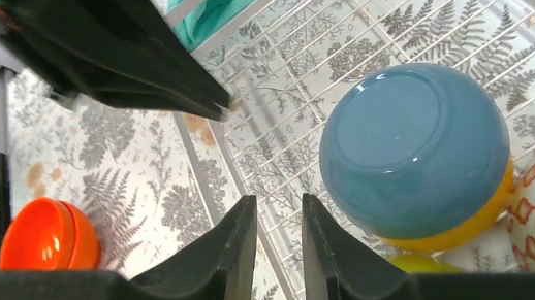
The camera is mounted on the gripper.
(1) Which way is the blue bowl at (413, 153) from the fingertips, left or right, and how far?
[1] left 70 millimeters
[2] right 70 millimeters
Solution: [2]
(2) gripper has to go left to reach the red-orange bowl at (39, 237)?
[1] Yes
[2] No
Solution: [1]
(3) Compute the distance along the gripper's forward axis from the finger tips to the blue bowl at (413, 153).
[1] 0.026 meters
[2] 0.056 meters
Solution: [2]
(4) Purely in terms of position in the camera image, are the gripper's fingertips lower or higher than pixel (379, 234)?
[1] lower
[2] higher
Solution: [2]
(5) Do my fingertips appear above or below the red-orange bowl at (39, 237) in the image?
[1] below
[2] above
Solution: [2]
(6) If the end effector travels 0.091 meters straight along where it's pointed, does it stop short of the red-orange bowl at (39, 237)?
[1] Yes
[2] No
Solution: [1]
